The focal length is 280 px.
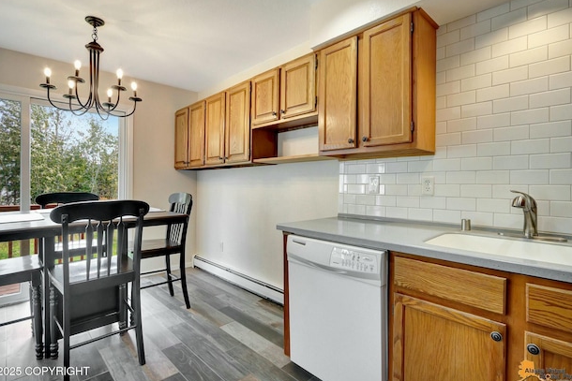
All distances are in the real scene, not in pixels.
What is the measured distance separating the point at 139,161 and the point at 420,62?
3.27m

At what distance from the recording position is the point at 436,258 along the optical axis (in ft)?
3.89

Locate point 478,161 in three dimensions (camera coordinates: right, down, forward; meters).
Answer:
(1.10, -0.17, 1.63)

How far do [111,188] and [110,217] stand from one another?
6.91 ft

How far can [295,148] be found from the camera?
8.77 feet

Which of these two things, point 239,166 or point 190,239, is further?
point 190,239

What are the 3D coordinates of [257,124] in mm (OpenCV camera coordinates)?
(-265, -608, 2633)

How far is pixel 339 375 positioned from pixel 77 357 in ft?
5.64

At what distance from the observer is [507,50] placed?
1535 millimetres

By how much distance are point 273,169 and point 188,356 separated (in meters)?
1.76

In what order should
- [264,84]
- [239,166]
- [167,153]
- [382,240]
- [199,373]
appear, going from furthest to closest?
[167,153]
[239,166]
[264,84]
[199,373]
[382,240]

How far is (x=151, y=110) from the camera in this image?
12.0ft

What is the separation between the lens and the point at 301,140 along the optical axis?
262cm

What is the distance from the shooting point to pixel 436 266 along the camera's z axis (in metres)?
1.18

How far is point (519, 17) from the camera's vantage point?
1495 millimetres

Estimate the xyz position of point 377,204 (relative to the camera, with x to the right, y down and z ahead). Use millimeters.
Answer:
(663, 101, 2065)

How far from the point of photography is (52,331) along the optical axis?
1.92 m

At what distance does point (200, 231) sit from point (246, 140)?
1862 millimetres

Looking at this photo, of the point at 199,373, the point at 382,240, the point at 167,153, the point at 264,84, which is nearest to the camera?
the point at 382,240

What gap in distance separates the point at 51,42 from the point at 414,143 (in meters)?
3.22

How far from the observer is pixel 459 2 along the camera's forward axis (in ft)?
5.02

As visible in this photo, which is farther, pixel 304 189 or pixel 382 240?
pixel 304 189
